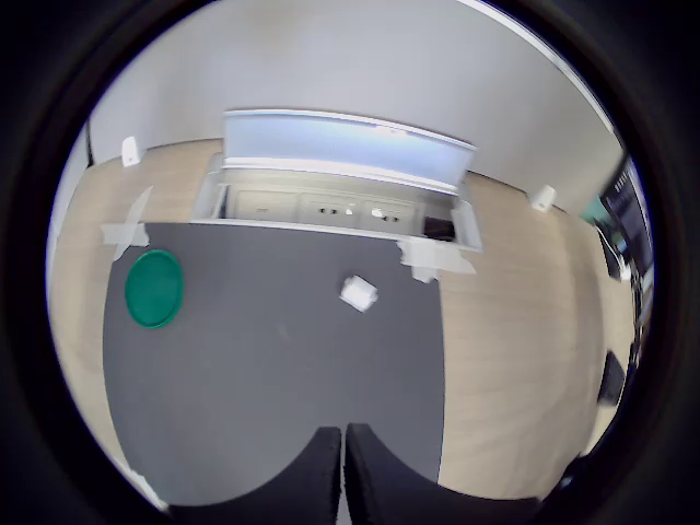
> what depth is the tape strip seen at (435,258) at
approx. 13.2 in
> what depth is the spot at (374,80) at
approx. 10.3 in
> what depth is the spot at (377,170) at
approx. 14.8 in
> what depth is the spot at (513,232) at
approx. 15.3 in
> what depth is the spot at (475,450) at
approx. 9.9 in
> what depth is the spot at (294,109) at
approx. 11.5 in
